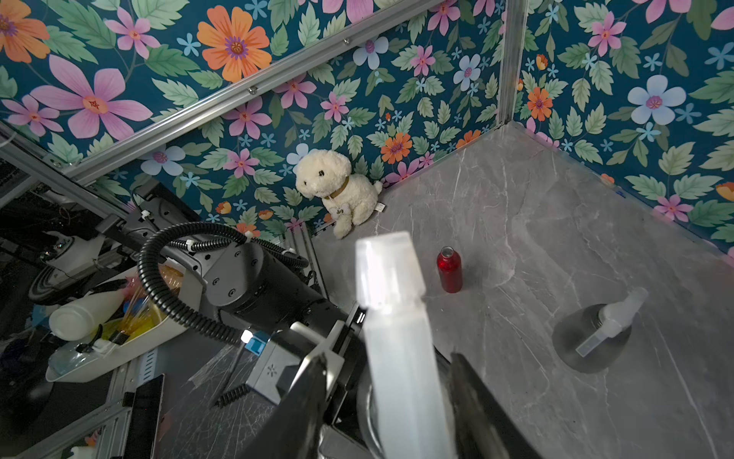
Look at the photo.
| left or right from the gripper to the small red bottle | Right |
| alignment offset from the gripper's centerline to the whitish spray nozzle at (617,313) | 0.286 metres to the right / 0.141 metres down |
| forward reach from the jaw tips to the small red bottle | 0.346 metres |
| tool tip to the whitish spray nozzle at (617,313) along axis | 0.173 metres |
